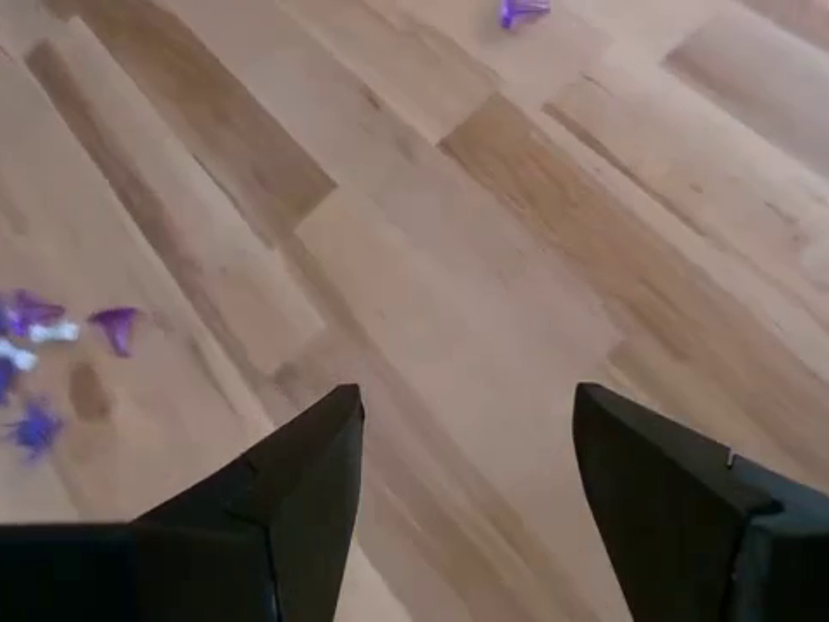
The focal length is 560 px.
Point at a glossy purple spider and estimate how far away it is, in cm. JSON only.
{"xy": [35, 431], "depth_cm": 25.9}
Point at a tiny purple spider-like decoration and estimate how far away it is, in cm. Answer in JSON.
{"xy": [114, 318], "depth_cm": 26.6}
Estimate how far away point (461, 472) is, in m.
0.208
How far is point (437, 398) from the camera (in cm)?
21.8
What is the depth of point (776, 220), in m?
0.206
